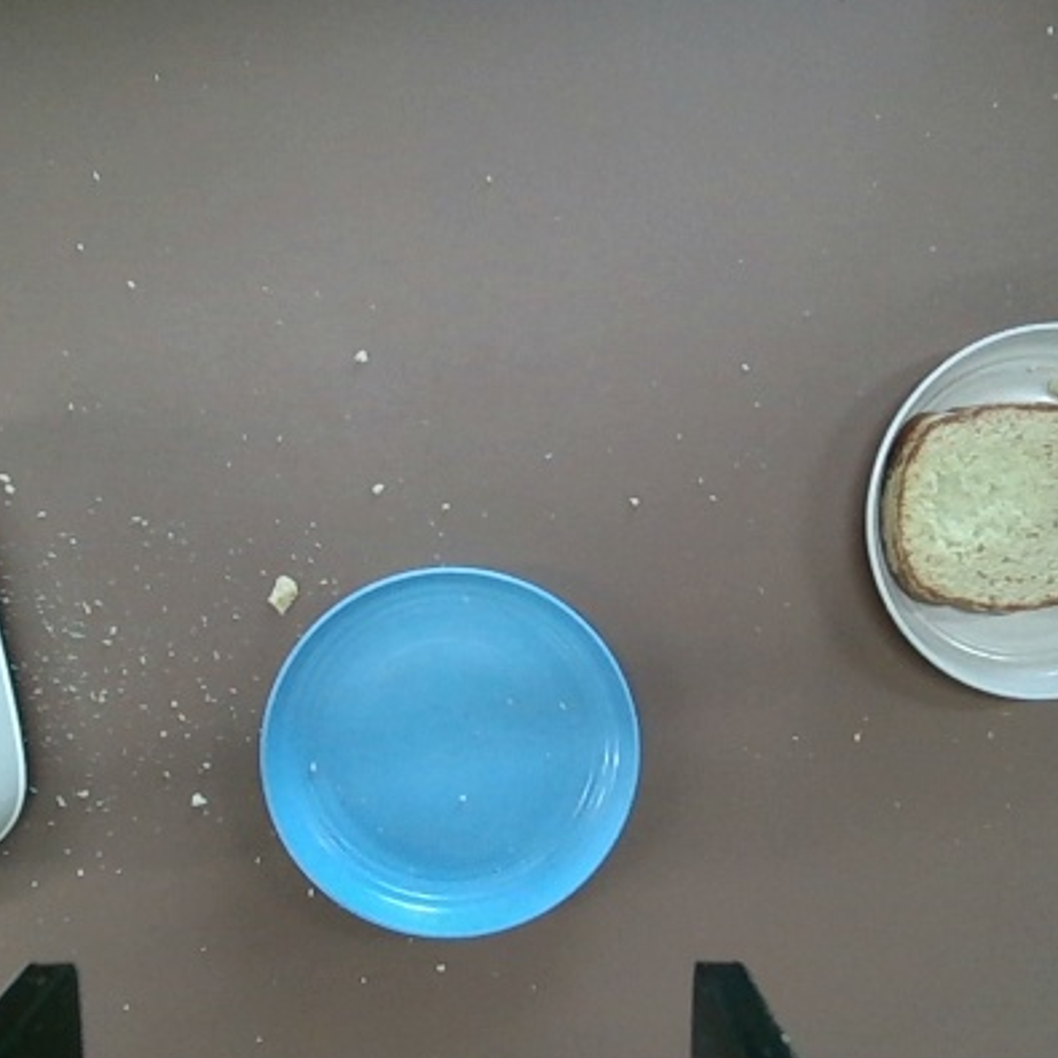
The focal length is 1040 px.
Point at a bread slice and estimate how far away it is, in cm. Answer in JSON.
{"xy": [1011, 499], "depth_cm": 54.1}
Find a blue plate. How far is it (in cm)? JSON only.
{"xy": [451, 727], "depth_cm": 55.8}
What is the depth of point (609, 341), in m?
0.55
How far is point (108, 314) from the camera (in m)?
0.54
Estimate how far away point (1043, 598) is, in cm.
54.7
